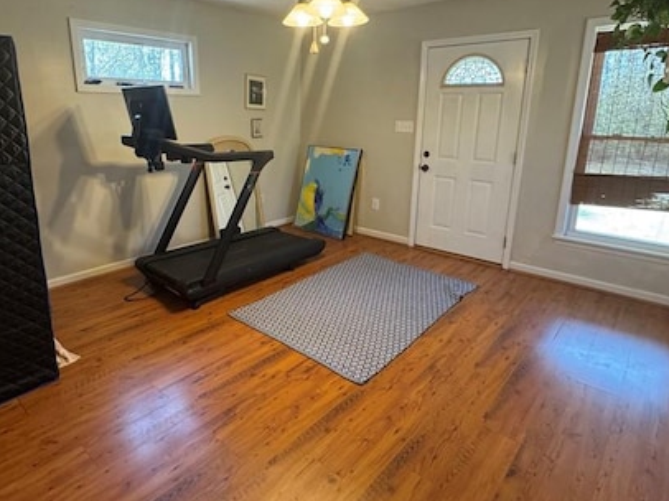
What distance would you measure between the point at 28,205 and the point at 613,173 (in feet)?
12.3

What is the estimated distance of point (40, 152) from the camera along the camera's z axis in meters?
2.83

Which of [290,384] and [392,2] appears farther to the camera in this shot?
[392,2]

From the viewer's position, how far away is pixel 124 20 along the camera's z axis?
304 cm

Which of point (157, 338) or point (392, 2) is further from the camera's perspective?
point (392, 2)

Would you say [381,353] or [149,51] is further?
[149,51]

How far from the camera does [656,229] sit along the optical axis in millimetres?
3291

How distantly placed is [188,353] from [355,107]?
3.08 meters

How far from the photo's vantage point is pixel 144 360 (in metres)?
2.38

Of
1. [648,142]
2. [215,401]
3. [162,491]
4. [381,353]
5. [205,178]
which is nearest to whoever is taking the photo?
[162,491]

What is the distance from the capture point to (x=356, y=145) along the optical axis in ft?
14.8

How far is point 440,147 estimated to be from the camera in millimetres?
3995

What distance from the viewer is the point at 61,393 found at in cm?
207

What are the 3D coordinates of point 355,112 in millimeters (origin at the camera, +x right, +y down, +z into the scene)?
(201, -1501, 4412)

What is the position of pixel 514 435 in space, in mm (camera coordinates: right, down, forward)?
(783, 802, 2019)

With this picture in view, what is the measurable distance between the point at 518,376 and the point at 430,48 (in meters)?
2.86

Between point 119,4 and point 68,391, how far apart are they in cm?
279

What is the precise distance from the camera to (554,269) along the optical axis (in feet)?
12.1

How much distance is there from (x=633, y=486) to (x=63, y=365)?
269 cm

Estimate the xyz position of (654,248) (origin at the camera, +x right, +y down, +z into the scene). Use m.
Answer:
(2.31, -0.05, 3.27)

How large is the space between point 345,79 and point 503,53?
1.60 m

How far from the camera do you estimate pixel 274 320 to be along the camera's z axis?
2.83 metres

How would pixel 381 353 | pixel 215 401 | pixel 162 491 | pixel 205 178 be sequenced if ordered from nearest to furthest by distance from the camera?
1. pixel 162 491
2. pixel 215 401
3. pixel 381 353
4. pixel 205 178
